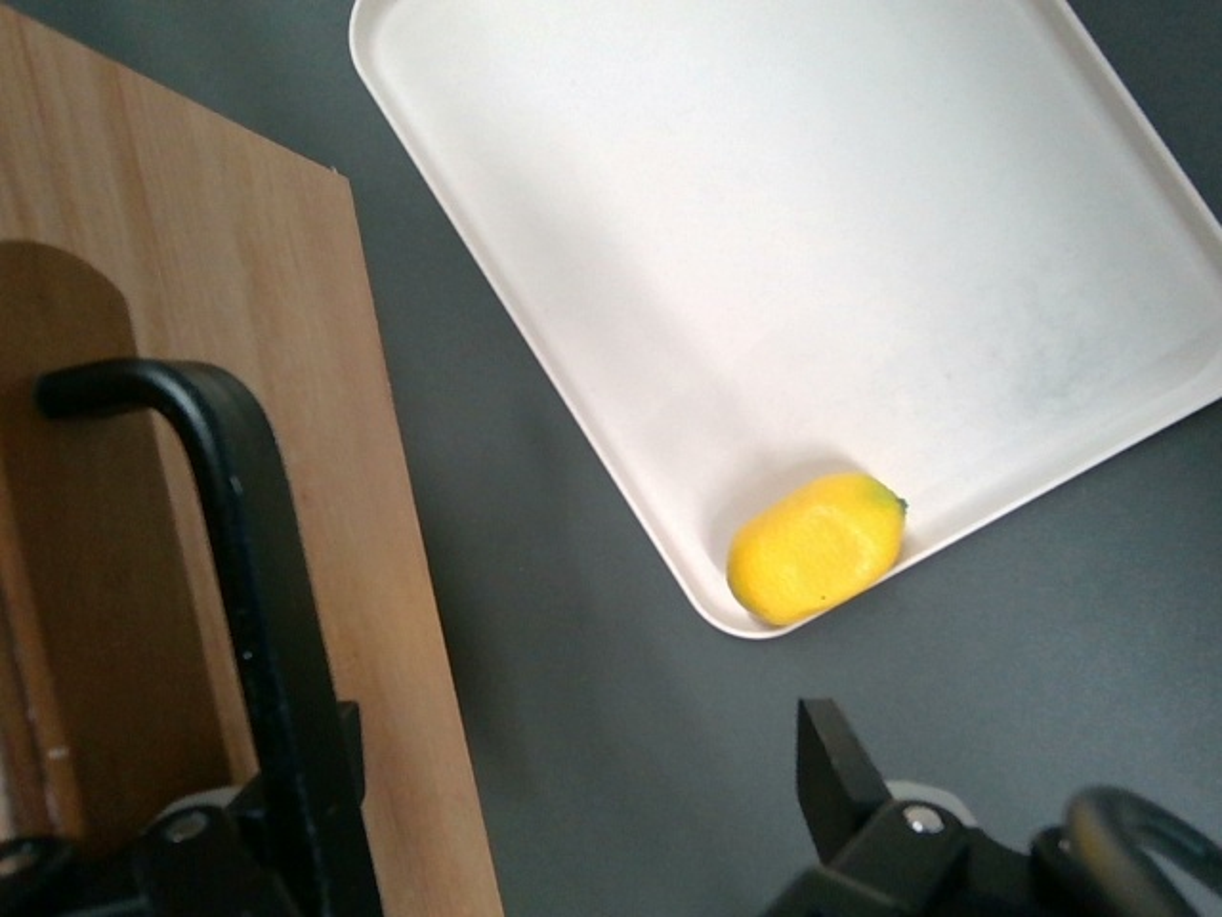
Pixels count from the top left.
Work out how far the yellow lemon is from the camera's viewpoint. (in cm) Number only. 30.6
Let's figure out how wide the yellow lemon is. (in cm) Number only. 5.0
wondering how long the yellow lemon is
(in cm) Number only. 8.1
